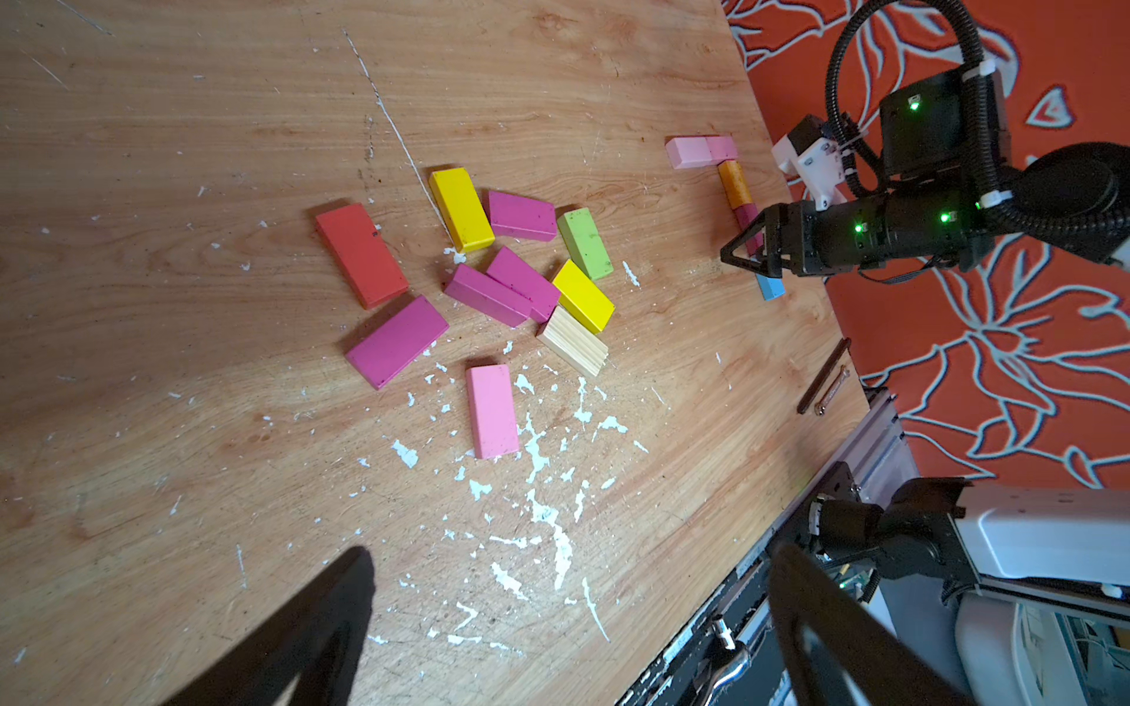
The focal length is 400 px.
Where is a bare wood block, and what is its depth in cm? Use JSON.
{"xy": [572, 348], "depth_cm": 32.5}
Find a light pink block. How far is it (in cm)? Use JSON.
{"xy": [492, 410], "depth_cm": 28.0}
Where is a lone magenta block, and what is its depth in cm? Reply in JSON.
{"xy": [396, 339], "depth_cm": 25.5}
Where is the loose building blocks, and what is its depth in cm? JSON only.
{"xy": [527, 284], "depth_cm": 31.1}
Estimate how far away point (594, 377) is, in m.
0.336
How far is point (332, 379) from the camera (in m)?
0.244
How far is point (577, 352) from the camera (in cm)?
32.7
